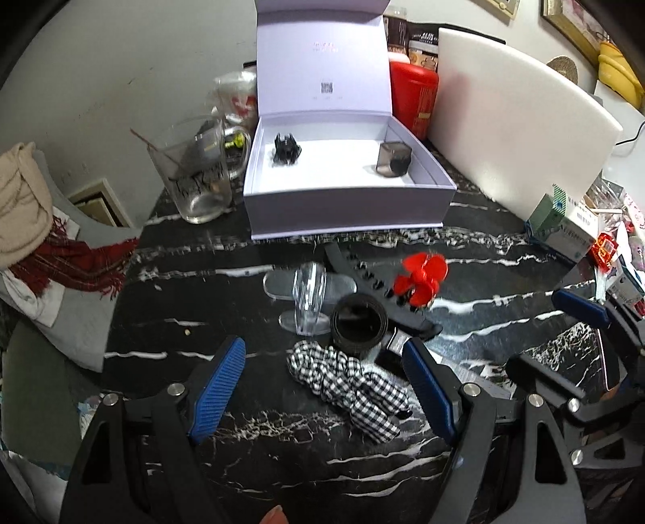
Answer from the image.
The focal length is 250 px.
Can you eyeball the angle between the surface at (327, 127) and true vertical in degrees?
4
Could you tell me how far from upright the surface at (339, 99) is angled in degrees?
27
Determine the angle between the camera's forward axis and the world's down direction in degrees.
37
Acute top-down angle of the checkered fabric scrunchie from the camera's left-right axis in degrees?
40
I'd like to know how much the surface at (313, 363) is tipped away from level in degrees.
20
